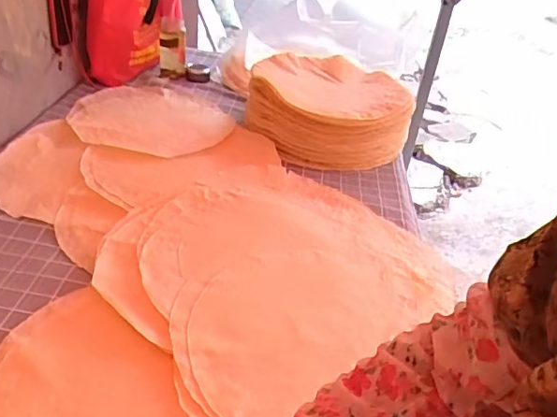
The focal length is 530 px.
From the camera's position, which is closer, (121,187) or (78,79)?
(121,187)

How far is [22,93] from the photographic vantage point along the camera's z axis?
1.119 m

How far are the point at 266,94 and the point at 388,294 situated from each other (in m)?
0.538

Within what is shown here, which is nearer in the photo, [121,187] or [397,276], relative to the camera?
[397,276]

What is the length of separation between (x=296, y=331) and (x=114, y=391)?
23.4cm

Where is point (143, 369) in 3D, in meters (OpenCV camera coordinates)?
(-0.159, 0.191, 0.615)

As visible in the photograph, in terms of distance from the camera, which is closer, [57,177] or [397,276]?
[397,276]

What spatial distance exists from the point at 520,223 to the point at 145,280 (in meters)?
2.044

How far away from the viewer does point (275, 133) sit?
3.638 feet

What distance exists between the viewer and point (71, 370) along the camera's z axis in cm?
61.0

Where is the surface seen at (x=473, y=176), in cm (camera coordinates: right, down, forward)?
(94.5, -15.6, 256.4)

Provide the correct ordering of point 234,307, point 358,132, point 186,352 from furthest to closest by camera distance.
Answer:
1. point 358,132
2. point 234,307
3. point 186,352

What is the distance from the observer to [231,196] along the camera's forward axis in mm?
926

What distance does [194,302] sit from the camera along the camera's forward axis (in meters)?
0.713

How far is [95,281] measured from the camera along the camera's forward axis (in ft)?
2.380

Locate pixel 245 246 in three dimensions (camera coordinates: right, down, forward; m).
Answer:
(-0.051, 0.059, 0.814)

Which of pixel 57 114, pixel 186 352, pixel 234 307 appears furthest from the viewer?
pixel 57 114

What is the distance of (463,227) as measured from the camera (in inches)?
87.77

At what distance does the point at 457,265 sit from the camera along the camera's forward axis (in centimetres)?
203.7

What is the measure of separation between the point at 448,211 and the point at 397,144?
4.326 ft

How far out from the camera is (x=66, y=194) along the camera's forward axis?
91.2 centimetres

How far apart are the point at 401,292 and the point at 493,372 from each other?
0.485 meters

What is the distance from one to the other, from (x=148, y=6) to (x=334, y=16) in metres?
0.698
